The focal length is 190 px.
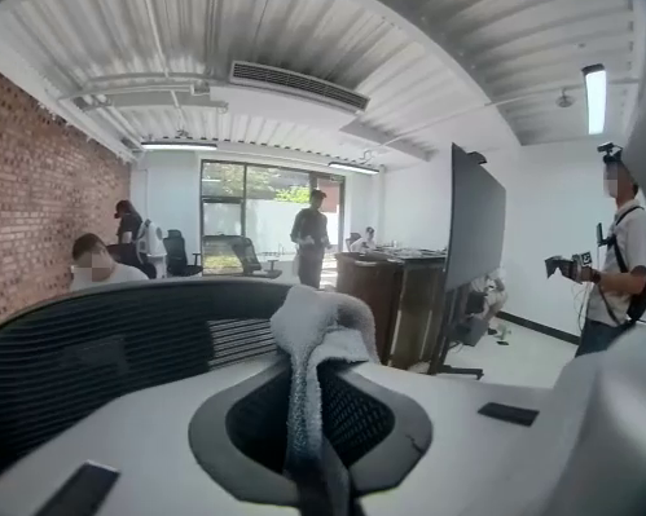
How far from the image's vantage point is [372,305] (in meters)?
1.21

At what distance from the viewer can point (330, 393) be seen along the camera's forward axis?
0.307 ft

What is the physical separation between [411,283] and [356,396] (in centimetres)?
125.1

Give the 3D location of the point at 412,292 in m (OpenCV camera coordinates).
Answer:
(0.582, 0.230, 1.220)

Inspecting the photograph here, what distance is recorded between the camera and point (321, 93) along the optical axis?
1505 millimetres

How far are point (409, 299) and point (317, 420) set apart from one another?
4.212 ft

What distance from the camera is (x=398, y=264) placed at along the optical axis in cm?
117.3

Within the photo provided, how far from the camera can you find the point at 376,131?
2.52 m

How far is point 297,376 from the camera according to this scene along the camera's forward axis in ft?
0.32

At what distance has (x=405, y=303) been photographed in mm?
1224

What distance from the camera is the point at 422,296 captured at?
4.149 ft

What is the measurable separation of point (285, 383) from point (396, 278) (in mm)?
1204

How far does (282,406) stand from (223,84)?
2.15 metres

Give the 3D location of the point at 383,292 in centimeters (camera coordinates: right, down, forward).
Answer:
(38.3, 22.1, 120.6)

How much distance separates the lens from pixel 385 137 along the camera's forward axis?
2607 mm

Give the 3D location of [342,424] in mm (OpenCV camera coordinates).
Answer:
(11, 85, 83)

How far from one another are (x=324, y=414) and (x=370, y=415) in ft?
0.13
